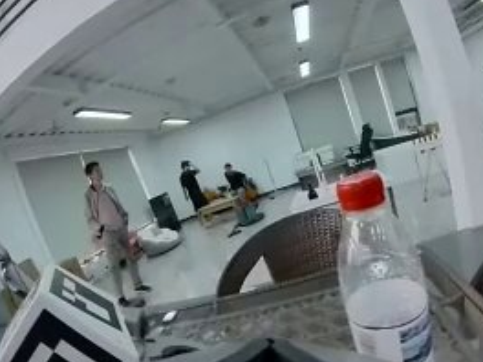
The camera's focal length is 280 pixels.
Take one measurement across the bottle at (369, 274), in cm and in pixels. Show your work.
True span ≈ 5.5 cm
Edges: (341, 278), (421, 268)
Apparent span = √((421 - 341)² + (278 - 268)²) = 81 px
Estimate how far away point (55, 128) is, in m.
3.672
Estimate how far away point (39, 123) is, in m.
3.201
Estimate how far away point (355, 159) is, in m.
5.126
